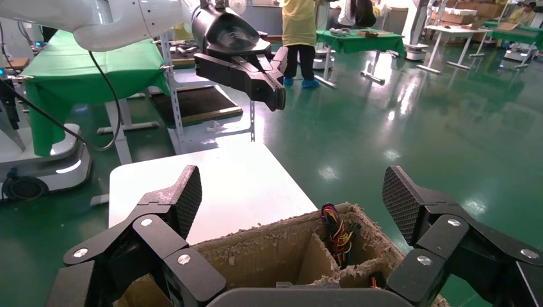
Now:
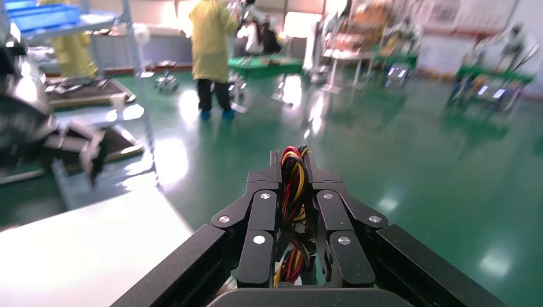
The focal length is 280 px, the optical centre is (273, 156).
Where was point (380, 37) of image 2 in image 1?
[499, 10]
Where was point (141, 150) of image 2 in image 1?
[240, 111]
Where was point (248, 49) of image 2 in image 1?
[340, 20]
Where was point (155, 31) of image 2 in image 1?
[252, 1]
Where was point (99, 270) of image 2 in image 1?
[222, 203]
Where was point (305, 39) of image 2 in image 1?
[405, 10]
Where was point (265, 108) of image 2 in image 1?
[353, 83]
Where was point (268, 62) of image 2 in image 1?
[365, 32]
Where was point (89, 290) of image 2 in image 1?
[216, 216]
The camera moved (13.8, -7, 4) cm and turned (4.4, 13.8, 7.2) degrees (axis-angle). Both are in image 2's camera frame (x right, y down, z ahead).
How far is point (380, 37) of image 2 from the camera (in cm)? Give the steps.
Match in image 1: (499, 10)
Lens distortion: small
Corrected for the turn = (499, 10) rotated by (-4.4, -13.8, -7.2) degrees = (384, 35)
Shift in x = 384 - 380 = 4 px, too small to triangulate
Estimated depth ≈ 524.5 cm
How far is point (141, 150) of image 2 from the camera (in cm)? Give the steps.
Match in image 1: (240, 111)
Lens distortion: small
Corrected for the turn = (240, 111) rotated by (-4.4, -13.8, -7.2) degrees = (165, 140)
Shift in x = 165 - 141 = 24 px
Pixels from centre = 165 - 273 = -108 px
Depth = (focal length × move right - pixels from centre × move ahead) / shift = (280 × 13.8 - (-108) × 4) / 24 = (3864 - (-432)) / 24 = 4296 / 24 = 179.0 cm
